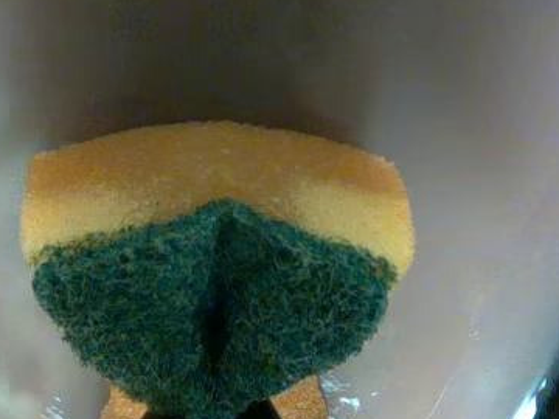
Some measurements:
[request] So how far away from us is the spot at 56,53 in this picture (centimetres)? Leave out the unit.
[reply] 8.6
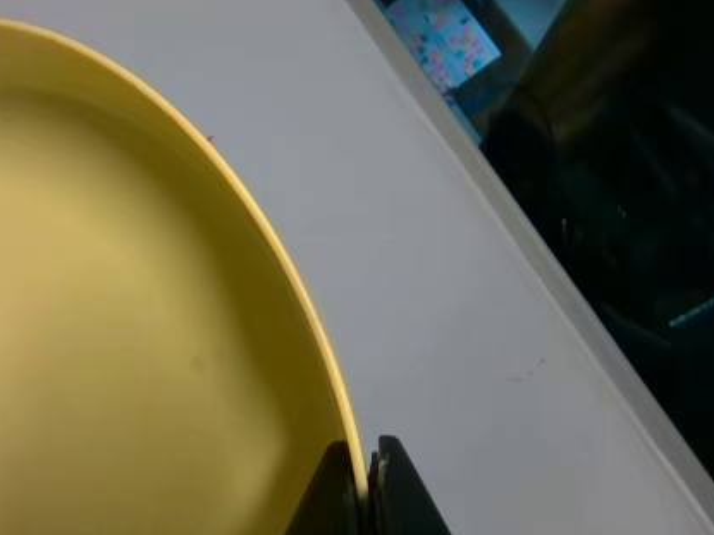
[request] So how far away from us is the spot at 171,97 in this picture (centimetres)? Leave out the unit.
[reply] 57.8
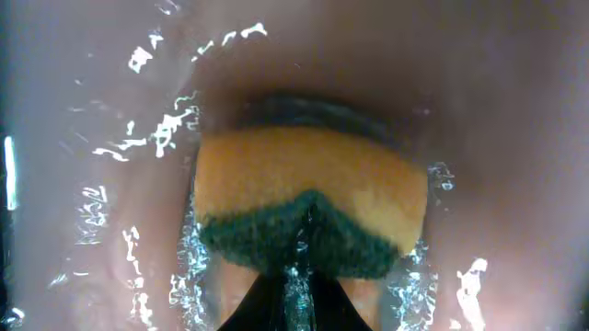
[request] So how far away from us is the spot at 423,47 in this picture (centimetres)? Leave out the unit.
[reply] 7.1
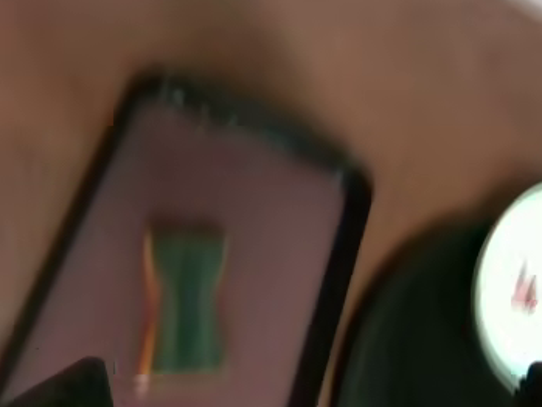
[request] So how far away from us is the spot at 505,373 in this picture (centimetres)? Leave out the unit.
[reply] 41.1
